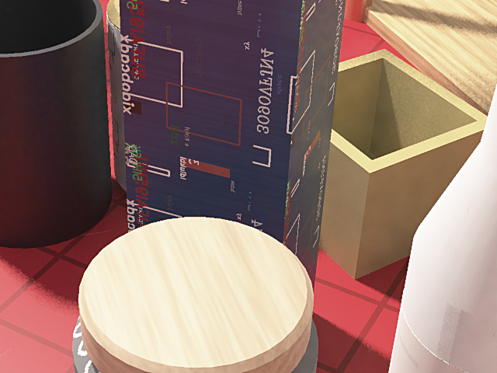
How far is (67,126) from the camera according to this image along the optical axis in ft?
1.577

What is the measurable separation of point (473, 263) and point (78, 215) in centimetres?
27.8

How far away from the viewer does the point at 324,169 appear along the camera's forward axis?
0.427 metres

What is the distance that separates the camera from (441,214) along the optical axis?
0.297m

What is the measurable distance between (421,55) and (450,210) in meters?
0.400

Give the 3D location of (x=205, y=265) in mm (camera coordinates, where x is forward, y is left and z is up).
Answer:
(279, 12, -22)

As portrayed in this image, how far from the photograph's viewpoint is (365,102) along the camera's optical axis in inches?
22.32

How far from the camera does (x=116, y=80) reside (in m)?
0.511

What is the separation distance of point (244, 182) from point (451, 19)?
0.398 metres

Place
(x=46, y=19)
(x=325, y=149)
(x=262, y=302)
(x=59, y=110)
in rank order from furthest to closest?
(x=46, y=19)
(x=59, y=110)
(x=325, y=149)
(x=262, y=302)

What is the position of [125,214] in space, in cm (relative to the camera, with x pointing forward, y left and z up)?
(54.0, 6.8, -1.5)

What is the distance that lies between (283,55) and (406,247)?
20.7 centimetres

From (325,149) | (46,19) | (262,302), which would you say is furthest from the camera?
(46,19)

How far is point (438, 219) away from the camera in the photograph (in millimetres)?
298

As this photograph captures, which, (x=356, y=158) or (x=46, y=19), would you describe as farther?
(x=46, y=19)

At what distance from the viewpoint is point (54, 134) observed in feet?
1.570

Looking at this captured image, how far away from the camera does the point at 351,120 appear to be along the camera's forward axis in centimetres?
56.8

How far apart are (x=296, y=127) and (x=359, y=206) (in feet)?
0.428

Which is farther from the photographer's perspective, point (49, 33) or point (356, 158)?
point (49, 33)

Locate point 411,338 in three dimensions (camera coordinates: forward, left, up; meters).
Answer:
(0.314, -0.052, -0.048)

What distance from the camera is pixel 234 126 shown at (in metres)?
0.362

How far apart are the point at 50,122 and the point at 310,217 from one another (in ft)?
0.456
